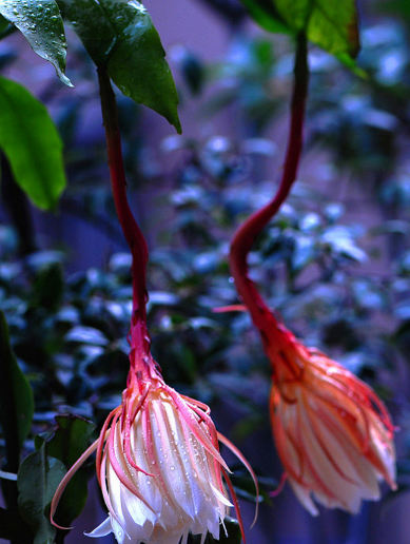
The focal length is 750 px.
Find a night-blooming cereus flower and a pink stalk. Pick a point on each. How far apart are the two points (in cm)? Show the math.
Night-blooming cereus flower: at (161, 465), depth ≈ 34.4 cm
Pink stalk: at (278, 198), depth ≈ 43.3 cm
Offset across the image ≈ 14.4 cm
Depth offset = 43.3 - 34.4 = 8.9 cm
Straight-line distance = √(offset across the image² + depth offset²) = √(14.4² + 8.9²) = 16.9 cm
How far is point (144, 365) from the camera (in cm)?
37.0
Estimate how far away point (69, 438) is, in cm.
37.7
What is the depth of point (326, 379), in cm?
42.4
